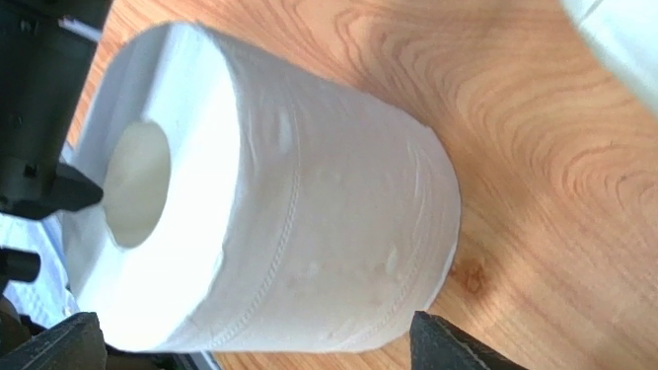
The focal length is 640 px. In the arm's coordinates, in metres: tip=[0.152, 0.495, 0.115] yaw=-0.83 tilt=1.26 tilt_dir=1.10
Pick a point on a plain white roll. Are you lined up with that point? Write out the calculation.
Plain white roll: pixel (266, 238)
Where the gripper would land if it went straight down: (473, 351)
Error right in the picture ≈ -0.006 m
Error up in the picture ≈ 0.026 m
Picture right, in the arm's axes = (cos(yaw), sin(yaw)) = (cos(-0.83), sin(-0.83)) = (0.675, -0.738)
Picture up, in the arm's axes = (-sin(yaw), cos(yaw)) = (0.738, 0.675)
Move = error right × picture right + error up × picture up = -0.006 × (0.675, -0.738) + 0.026 × (0.738, 0.675) = (0.015, 0.022) m
Target = tip + move = (0.152, 0.495) + (0.015, 0.022) = (0.167, 0.517) m
Distance to move = √(0.015² + 0.022²) = 0.027 m
Lined up (within 0.02 m)? 0.027 ≥ 0.02, so no
